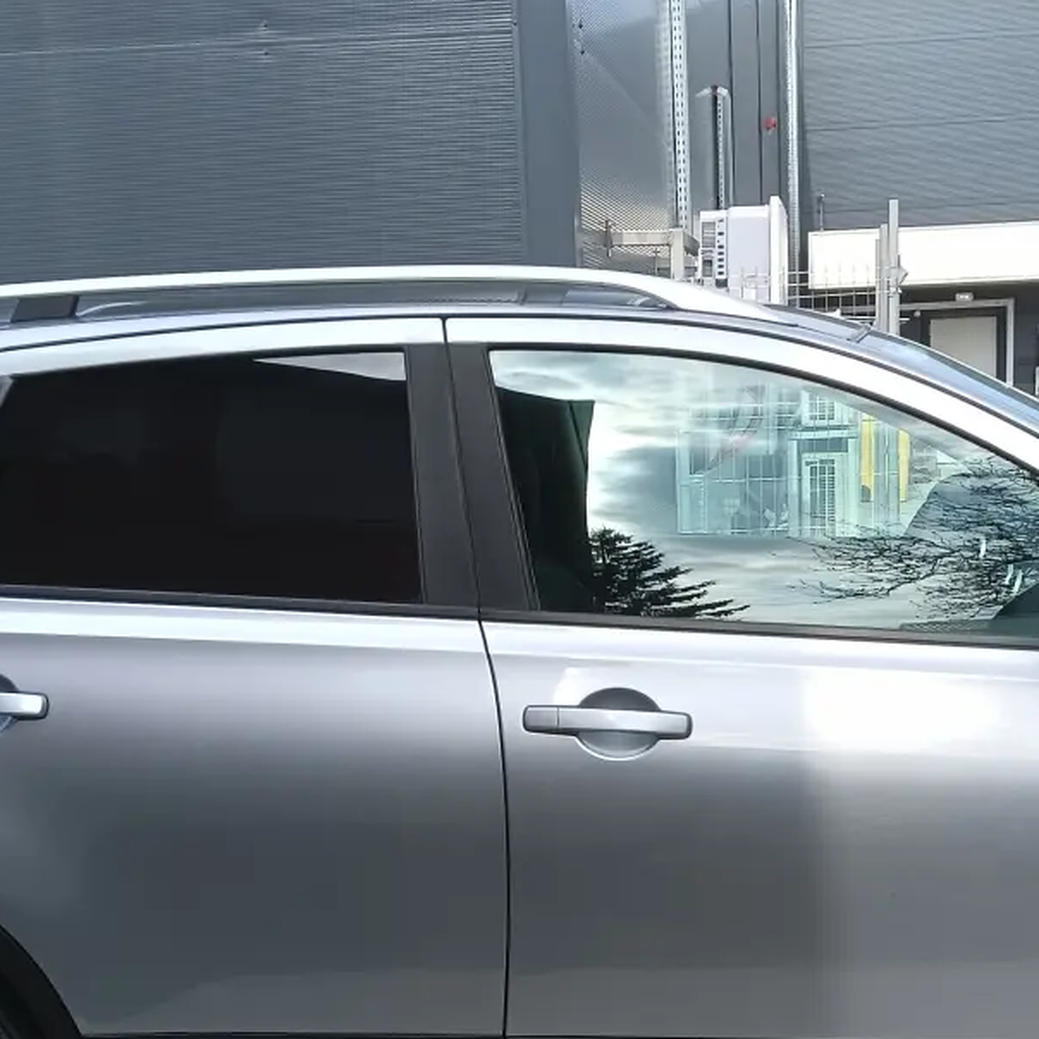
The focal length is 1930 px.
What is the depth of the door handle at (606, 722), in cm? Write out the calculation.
Endpoints: (522, 721), (691, 723)
True size ~ 23.8 cm
Apparent size = sqrt((691 - 522)**2 + (723 - 721)**2) = 169 px
Distance from the camera = focal length * true size / apparent size = 1930 * 23.8 / 169 = 271.8 cm
